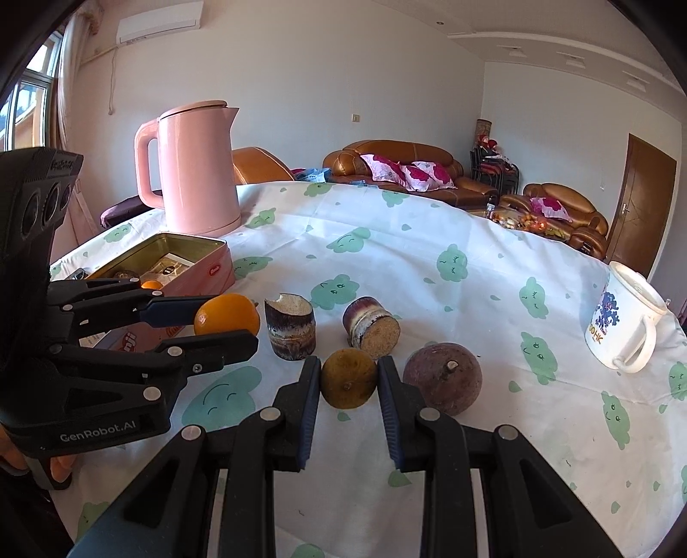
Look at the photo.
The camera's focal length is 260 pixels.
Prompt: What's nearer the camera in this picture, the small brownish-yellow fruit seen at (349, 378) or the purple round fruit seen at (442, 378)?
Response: the small brownish-yellow fruit

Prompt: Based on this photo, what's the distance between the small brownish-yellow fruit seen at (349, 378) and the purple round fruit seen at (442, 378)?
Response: ~6.1 cm

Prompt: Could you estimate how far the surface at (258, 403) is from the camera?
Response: ~16.1 cm

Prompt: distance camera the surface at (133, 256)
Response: ~24.9 cm

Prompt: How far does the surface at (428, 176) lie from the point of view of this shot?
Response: ~249.7 cm

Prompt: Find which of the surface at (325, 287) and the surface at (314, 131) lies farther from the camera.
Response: the surface at (314, 131)

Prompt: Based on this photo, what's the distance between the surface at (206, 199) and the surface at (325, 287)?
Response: ~25.5 cm

